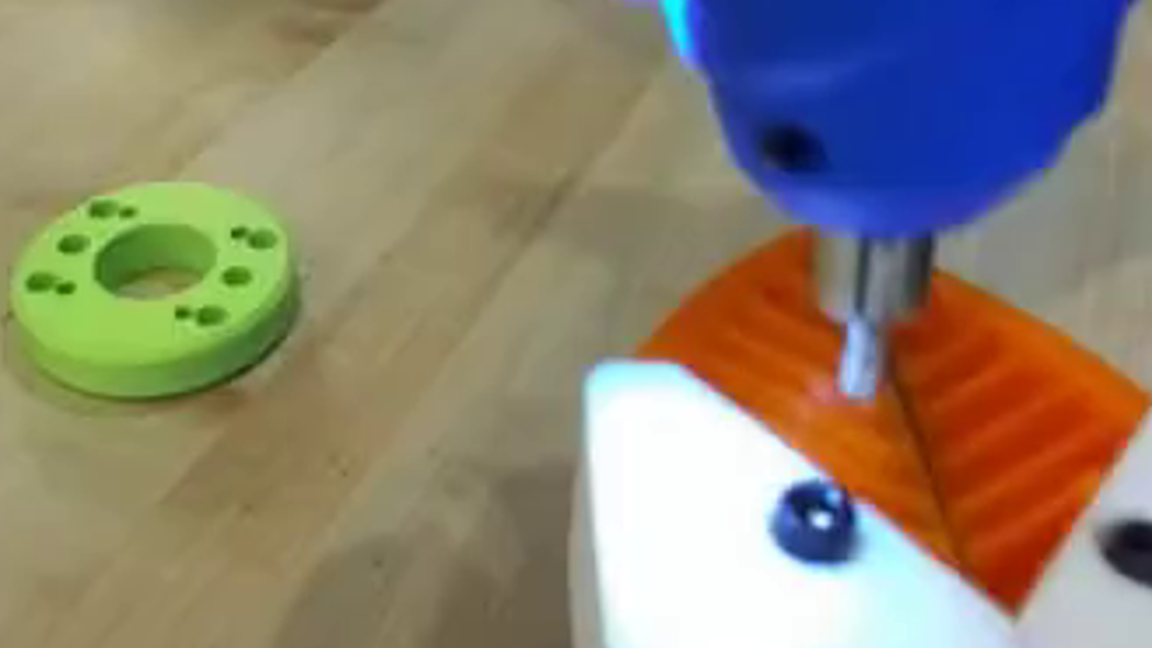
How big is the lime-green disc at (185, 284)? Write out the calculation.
True size ≈ 8.4 cm
Endpoints: (16, 313), (292, 267)
Size in pixels = √((292 − 16)² + (313 − 267)²) = 280 px
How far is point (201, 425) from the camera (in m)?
0.38
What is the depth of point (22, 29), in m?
0.56
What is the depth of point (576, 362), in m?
0.41
